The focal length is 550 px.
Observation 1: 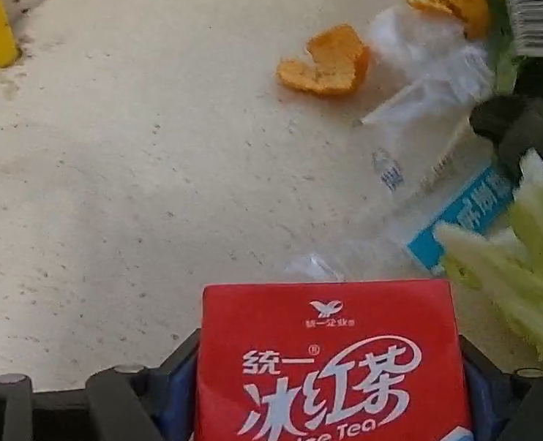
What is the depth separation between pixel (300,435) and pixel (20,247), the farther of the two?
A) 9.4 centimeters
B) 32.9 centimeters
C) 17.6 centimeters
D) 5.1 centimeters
A
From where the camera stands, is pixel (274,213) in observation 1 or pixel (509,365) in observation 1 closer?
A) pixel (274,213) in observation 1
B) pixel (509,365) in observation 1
B
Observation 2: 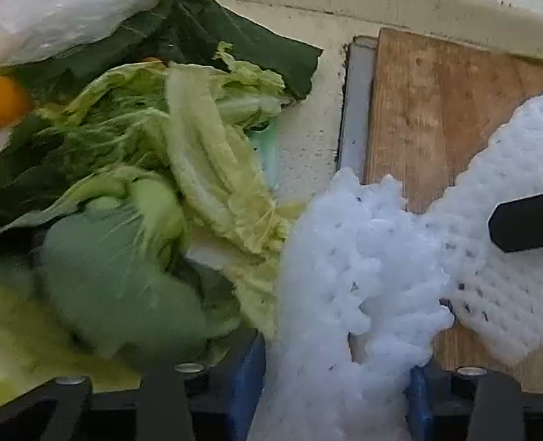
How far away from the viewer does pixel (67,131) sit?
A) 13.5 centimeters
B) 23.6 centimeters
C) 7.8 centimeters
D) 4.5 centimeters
B
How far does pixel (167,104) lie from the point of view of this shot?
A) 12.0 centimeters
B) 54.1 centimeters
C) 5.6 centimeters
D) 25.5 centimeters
D
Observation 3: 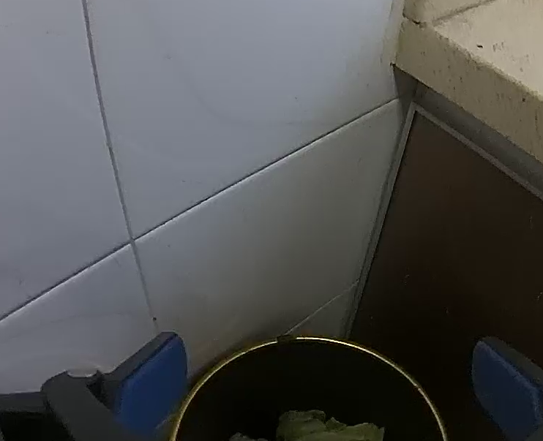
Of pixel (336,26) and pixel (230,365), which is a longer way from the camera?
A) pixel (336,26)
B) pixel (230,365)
B
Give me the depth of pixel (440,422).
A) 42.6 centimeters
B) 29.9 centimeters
A
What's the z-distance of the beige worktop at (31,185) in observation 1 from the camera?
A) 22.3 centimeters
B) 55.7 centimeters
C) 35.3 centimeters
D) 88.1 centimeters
A
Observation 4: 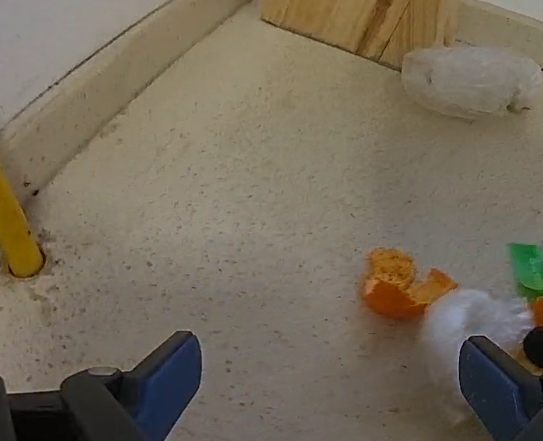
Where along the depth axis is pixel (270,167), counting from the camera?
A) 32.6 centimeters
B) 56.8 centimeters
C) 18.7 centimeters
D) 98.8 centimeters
A
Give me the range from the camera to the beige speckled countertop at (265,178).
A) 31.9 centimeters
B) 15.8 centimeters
A
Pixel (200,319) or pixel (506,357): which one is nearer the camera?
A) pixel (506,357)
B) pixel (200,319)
A
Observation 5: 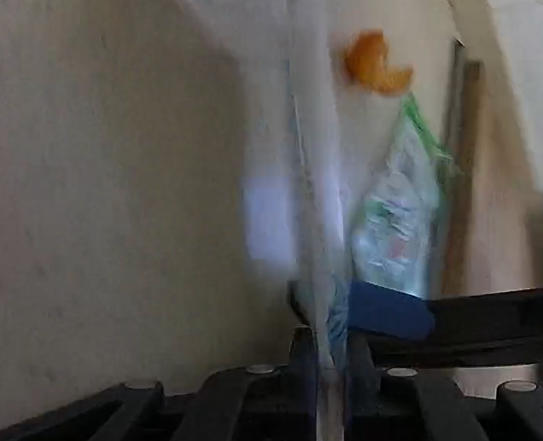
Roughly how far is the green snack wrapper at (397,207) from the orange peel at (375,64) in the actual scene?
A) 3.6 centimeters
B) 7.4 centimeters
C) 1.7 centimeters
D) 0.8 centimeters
B
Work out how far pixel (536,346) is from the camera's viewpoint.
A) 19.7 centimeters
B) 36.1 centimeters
A
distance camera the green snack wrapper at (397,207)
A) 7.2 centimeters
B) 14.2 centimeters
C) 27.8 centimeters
C
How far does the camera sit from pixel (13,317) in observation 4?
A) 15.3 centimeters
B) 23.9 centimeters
B
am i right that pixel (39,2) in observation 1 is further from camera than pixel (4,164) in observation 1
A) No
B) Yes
B
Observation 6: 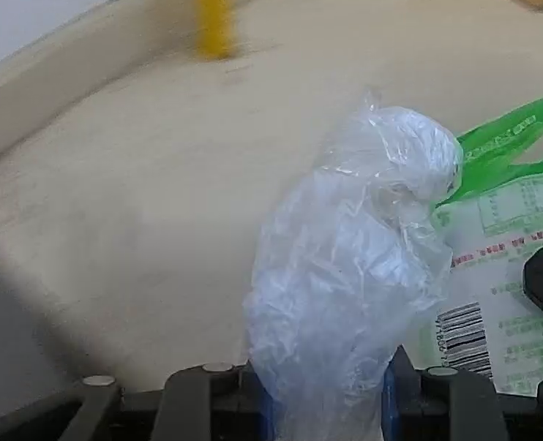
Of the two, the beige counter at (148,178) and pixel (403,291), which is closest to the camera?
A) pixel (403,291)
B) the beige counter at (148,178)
A
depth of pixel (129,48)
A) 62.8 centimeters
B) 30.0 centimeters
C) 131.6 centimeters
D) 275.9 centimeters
B
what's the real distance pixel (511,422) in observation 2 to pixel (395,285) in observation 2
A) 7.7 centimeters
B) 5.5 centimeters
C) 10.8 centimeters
B
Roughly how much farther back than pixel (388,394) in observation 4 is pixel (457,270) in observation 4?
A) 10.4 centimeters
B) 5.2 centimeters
B
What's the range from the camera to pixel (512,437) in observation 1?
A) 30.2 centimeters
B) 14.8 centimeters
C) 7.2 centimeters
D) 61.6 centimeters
C
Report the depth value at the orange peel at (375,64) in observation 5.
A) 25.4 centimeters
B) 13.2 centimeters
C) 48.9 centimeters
A
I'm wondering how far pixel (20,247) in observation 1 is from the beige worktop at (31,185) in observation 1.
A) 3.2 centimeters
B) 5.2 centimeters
A
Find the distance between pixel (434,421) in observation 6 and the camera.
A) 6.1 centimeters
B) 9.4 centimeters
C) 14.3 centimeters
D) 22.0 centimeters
B
